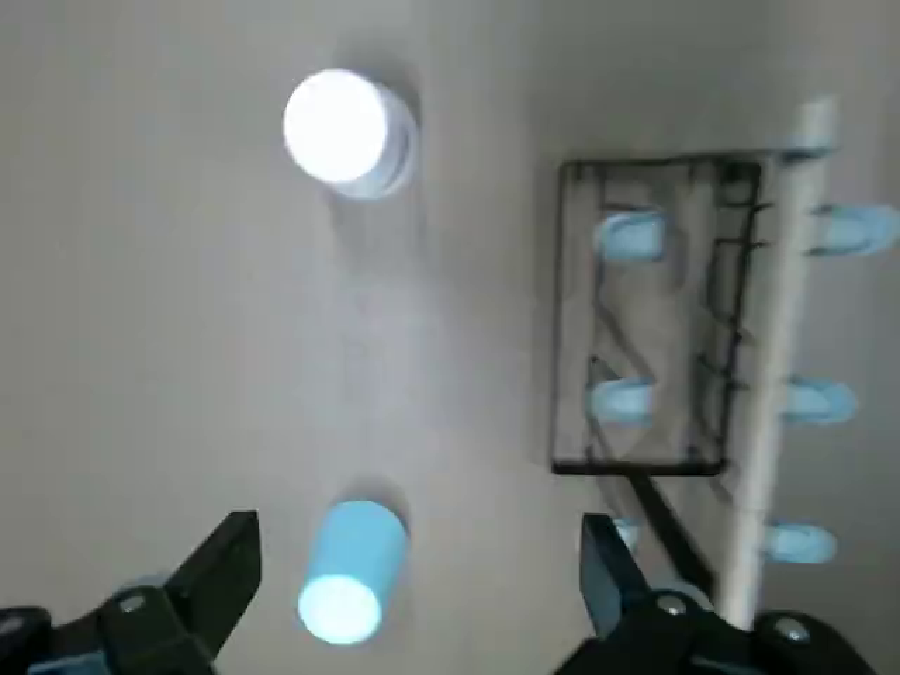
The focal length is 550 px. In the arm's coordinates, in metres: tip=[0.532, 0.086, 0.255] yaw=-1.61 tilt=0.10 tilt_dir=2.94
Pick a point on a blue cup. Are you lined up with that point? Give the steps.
Blue cup: at (348, 571)
Spot straight below the gripper: (452, 337)
Offset right in the image ≈ -0.069 m
Offset up in the image ≈ -0.146 m
Image right, in the arm's axes = (cos(yaw), sin(yaw)) = (cos(-1.61), sin(-1.61)) = (-0.039, -0.999)
Image up, in the arm's axes = (-sin(yaw), cos(yaw)) = (0.999, -0.039)
Move = offset right · image right + offset up · image up = -0.069 · (-0.039, -0.999) + (-0.146) · (0.999, -0.039) = (-0.143, 0.075) m
New position = tip + move = (0.532, 0.086) + (-0.143, 0.075) = (0.389, 0.161) m
Distance to move = √((-0.143)² + 0.075²) = 0.161 m
Lined up (within 0.02 m)? 0.161 ≥ 0.02, so no
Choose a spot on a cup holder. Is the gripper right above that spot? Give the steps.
Cup holder: at (688, 324)
Spot straight below the gripper: (452, 337)
Offset right in the image ≈ 0.171 m
Offset up in the image ≈ 0.010 m
Image right, in the arm's axes = (cos(yaw), sin(yaw)) = (cos(-1.61), sin(-1.61)) = (-0.039, -0.999)
Image up, in the arm's axes = (-sin(yaw), cos(yaw)) = (0.999, -0.039)
Move = offset right · image right + offset up · image up = 0.171 · (-0.039, -0.999) + 0.010 · (0.999, -0.039) = (0.003, -0.171) m
New position = tip + move = (0.532, 0.086) + (0.003, -0.171) = (0.535, -0.085) m
Distance to move = √(0.003² + (-0.171)²) = 0.171 m
Lined up (within 0.02 m)? 0.171 ≥ 0.02, so no
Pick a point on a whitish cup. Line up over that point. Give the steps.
Whitish cup: at (345, 130)
Spot straight below the gripper: (452, 337)
Offset right in the image ≈ -0.053 m
Offset up in the image ≈ 0.133 m
Image right, in the arm's axes = (cos(yaw), sin(yaw)) = (cos(-1.61), sin(-1.61)) = (-0.039, -0.999)
Image up, in the arm's axes = (-sin(yaw), cos(yaw)) = (0.999, -0.039)
Move = offset right · image right + offset up · image up = -0.053 · (-0.039, -0.999) + 0.133 · (0.999, -0.039) = (0.135, 0.048) m
New position = tip + move = (0.532, 0.086) + (0.135, 0.048) = (0.667, 0.134) m
Distance to move = √(0.135² + 0.048²) = 0.143 m
Already lined up (within 0.02 m)? 0.143 ≥ 0.02, so no
